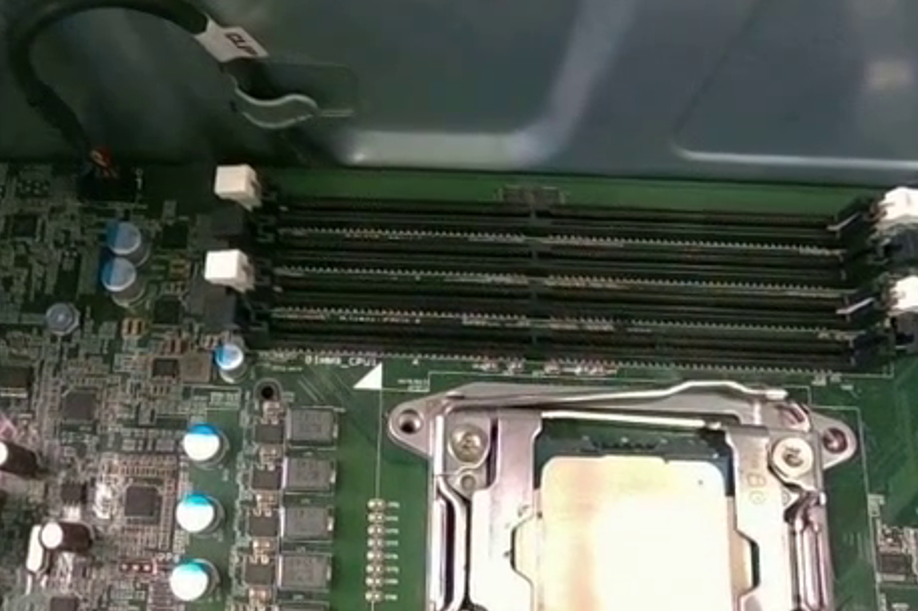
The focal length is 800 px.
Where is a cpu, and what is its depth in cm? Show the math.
Location: (641, 561)
Endpoints: (515, 565), (730, 565)
Span in pixels = 730 − 515 = 215 px
Actual span ≈ 4.4 cm
Distance from the camera = focal length × actual span ÷ span in pixels = 800 × 4.4 ÷ 215 = 16.4 cm
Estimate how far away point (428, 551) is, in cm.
17.0
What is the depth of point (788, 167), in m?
0.19
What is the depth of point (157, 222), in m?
0.20
